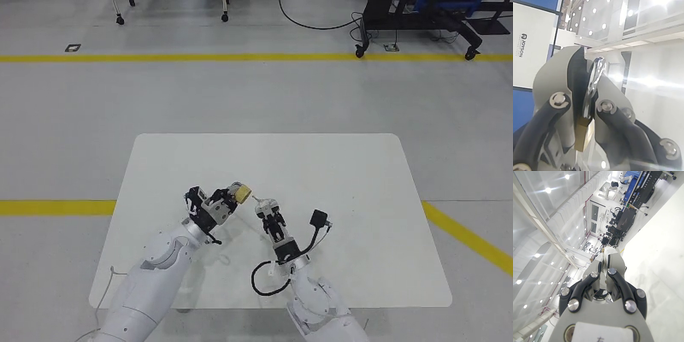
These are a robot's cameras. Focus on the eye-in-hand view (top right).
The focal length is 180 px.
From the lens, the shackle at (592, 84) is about 0.114 meters away.
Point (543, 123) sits 0.081 meters from the camera.
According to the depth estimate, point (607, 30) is 6.048 meters from the camera.
